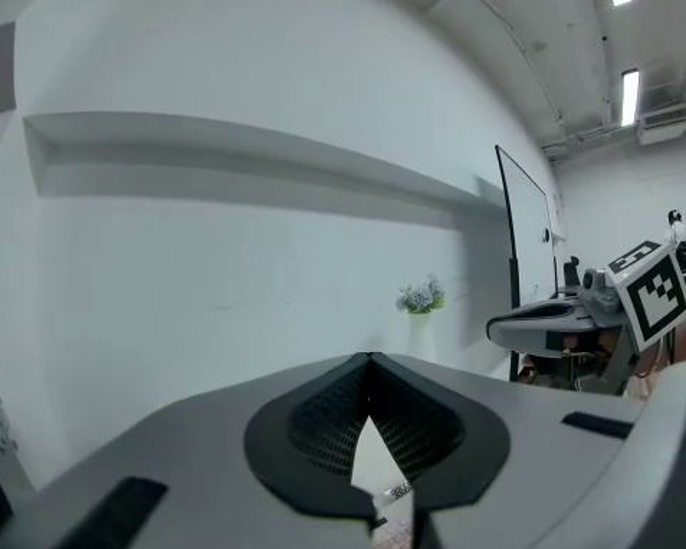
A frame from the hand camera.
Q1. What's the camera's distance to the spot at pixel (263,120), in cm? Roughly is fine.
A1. It's about 43 cm away.

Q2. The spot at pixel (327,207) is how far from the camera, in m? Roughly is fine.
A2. Roughly 0.70 m.

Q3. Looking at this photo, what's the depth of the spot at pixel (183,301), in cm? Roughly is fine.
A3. Its depth is about 50 cm.

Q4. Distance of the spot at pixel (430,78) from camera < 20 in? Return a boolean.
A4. false

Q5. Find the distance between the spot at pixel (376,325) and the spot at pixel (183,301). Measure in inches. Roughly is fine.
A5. That's roughly 24 in.

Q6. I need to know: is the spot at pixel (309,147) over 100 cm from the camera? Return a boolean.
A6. false

